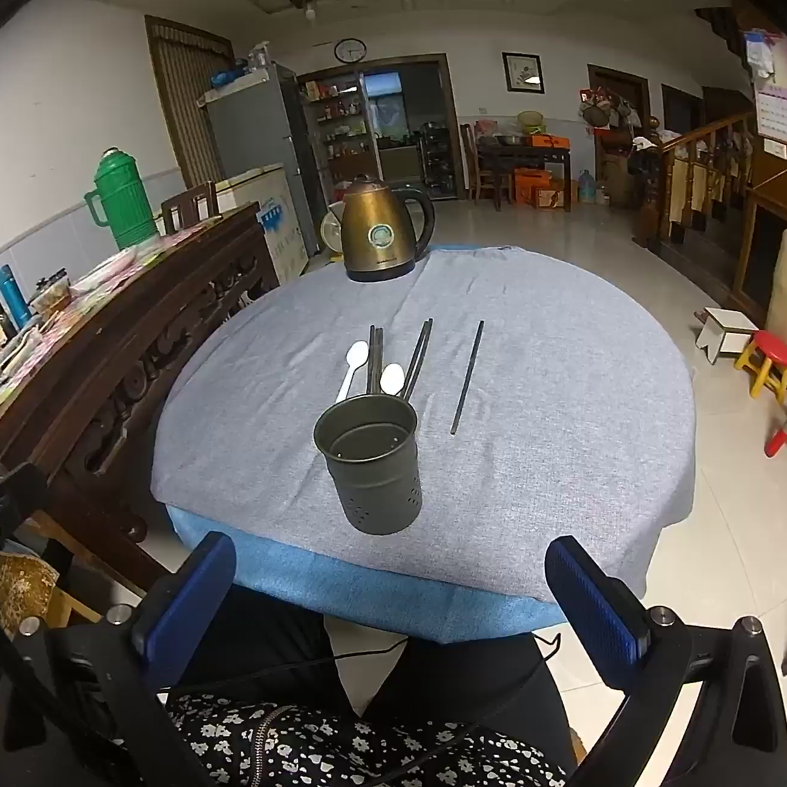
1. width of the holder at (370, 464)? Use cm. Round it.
Roughly 7 centimeters.
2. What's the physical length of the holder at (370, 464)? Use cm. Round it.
Roughly 12 centimeters.
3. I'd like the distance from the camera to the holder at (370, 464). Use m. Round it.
Roughly 0.26 meters.
